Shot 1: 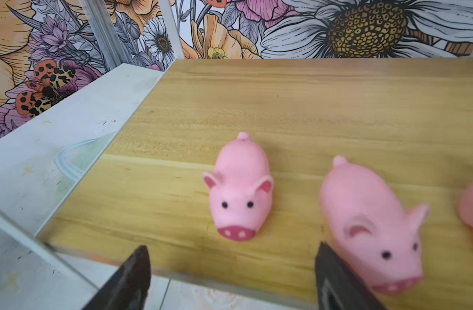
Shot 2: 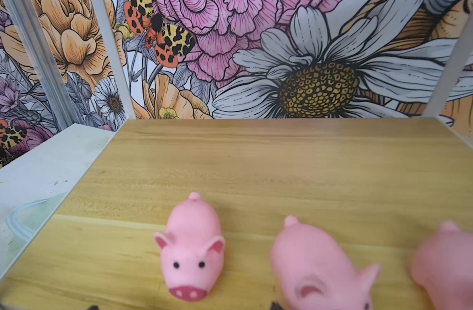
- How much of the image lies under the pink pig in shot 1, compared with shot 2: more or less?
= more
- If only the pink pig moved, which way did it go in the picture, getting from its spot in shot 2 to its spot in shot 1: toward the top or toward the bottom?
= toward the top
